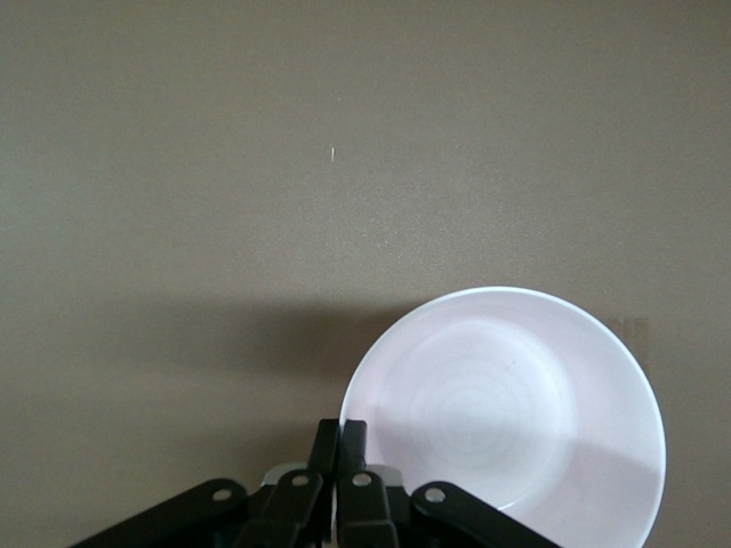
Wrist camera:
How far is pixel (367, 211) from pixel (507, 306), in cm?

That's roughly 7.2 centimetres.

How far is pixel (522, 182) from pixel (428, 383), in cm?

That's roughly 9.8 centimetres.

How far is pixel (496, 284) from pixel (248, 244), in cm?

That's roughly 11.1 centimetres.

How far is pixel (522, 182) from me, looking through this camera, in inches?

Around 7.7 inches.

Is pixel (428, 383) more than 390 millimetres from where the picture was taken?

No.

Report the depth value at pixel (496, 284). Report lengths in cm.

19.6 centimetres.

